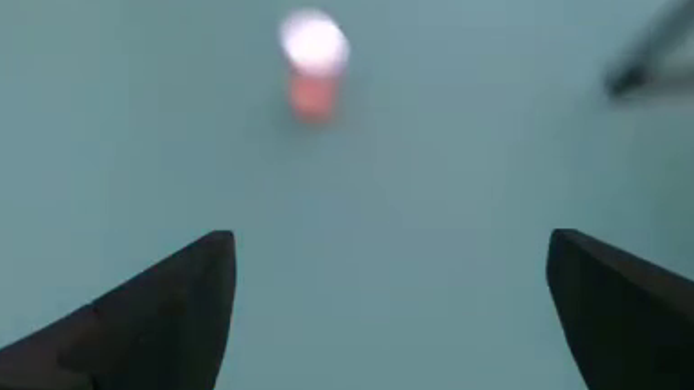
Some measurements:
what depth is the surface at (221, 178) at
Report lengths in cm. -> 29.3
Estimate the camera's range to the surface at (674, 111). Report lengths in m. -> 0.328
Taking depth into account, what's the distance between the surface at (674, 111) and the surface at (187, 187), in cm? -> 27.0
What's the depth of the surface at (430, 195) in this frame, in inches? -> 11.8
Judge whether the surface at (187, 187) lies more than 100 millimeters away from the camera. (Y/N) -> Y
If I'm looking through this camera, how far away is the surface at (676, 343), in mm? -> 74
